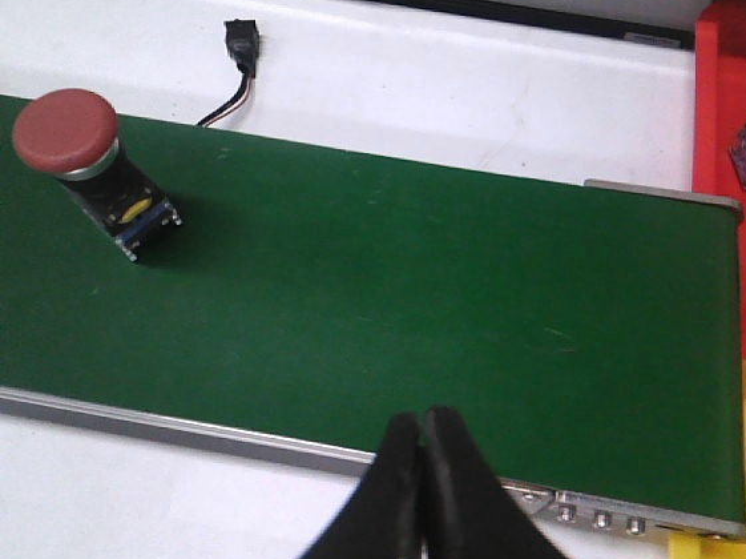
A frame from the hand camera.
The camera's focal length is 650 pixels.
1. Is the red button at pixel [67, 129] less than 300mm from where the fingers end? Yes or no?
Yes.
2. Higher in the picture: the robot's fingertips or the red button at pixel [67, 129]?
The red button at pixel [67, 129].
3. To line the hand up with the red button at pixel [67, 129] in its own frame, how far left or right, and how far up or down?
136mm to the left; 39mm up.
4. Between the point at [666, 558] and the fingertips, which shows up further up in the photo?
The fingertips.
